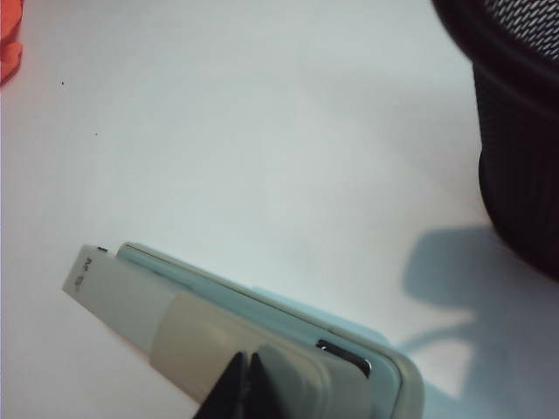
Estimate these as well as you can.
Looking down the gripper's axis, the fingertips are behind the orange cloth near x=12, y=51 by 14 in.
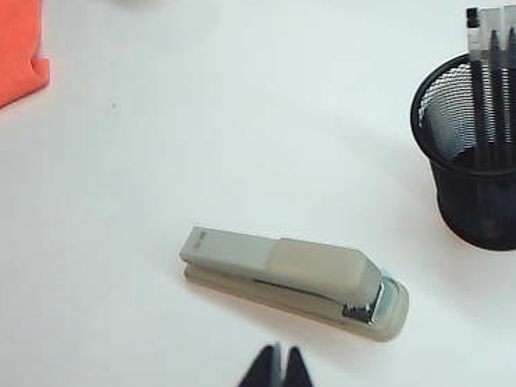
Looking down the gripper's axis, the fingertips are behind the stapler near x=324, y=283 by 8 in.
